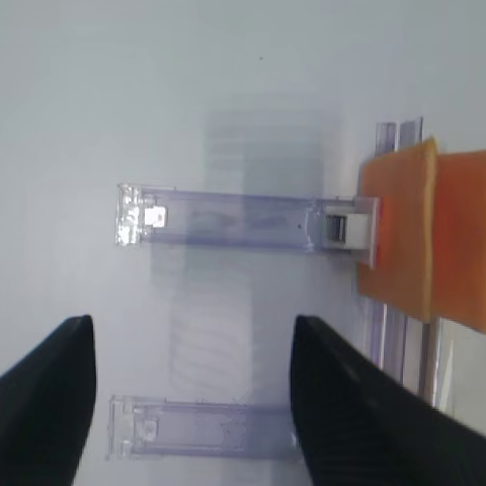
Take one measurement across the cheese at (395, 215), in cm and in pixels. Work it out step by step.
Physical size ≈ 8.2 cm
Endpoints: (393, 306), (398, 150)
Size in the image = √((398 - 393)² + (306 - 150)²) = 156 px
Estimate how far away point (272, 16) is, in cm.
31.5
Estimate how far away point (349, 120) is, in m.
0.32
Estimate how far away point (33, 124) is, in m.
0.32
